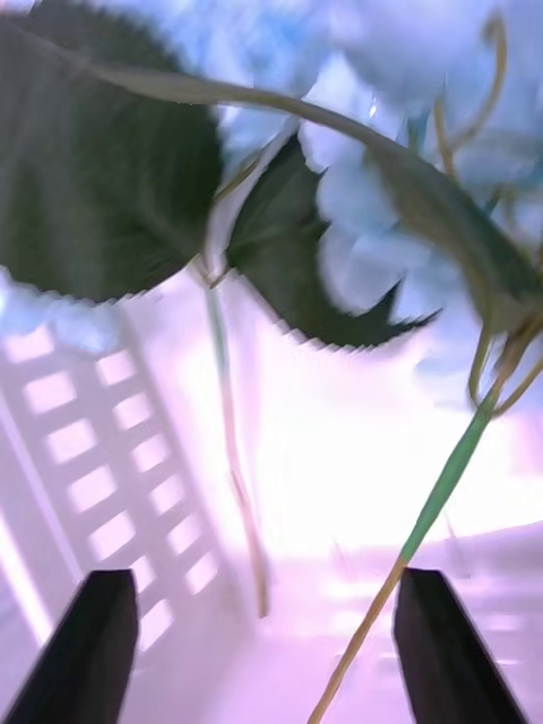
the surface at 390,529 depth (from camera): 22.4 centimeters
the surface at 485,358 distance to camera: 18.4 centimeters
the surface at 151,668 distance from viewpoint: 21.2 centimeters
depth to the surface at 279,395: 23.5 centimeters
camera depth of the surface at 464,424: 19.7 centimeters
